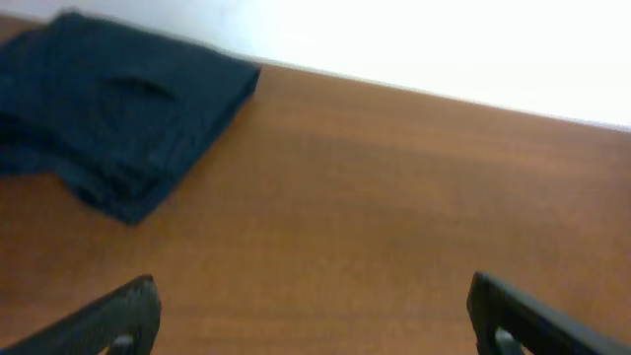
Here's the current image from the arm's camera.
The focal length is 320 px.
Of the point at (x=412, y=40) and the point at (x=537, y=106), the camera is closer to the point at (x=412, y=40).
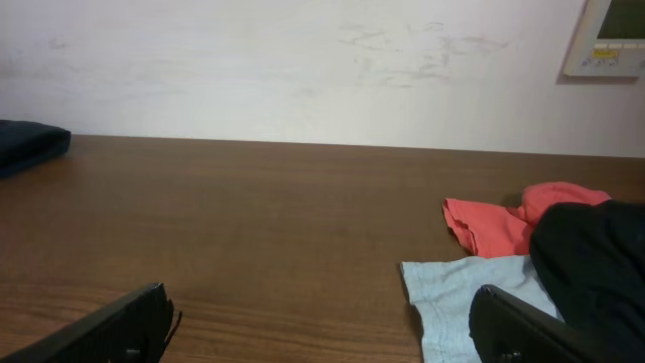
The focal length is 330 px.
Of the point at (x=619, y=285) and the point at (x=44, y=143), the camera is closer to the point at (x=619, y=285).
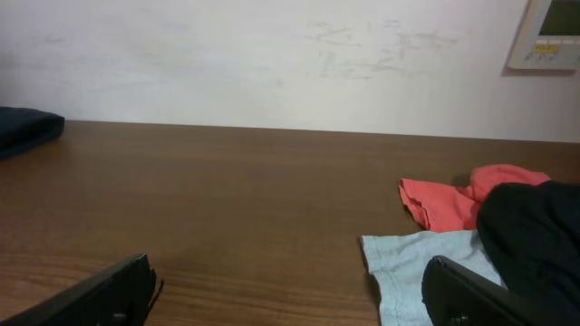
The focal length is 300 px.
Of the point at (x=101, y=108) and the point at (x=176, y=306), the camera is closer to the point at (x=176, y=306).
